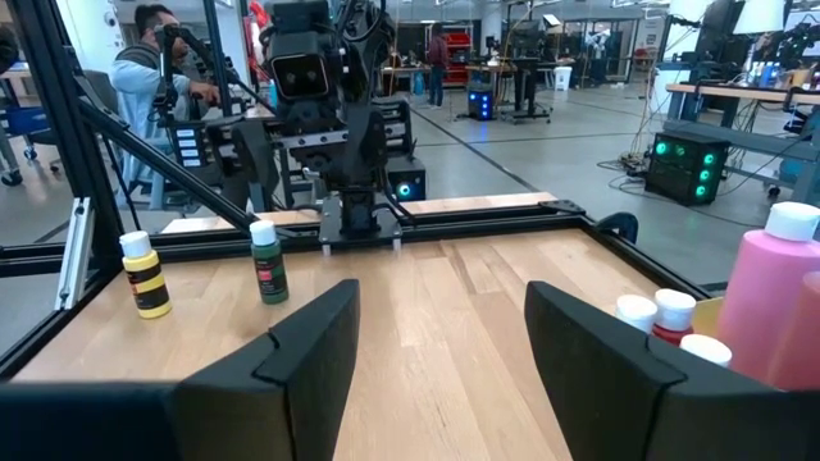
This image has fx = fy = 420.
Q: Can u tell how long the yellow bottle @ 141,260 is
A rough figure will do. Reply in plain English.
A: Judging from the image, the yellow bottle @ 141,260 is about 0.10 metres long.
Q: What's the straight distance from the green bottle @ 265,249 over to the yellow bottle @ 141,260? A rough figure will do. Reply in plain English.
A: Measured point to point, the green bottle @ 265,249 and the yellow bottle @ 141,260 are 0.13 metres apart.
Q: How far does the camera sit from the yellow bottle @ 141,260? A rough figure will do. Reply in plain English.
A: The depth at the yellow bottle @ 141,260 is 0.46 metres.
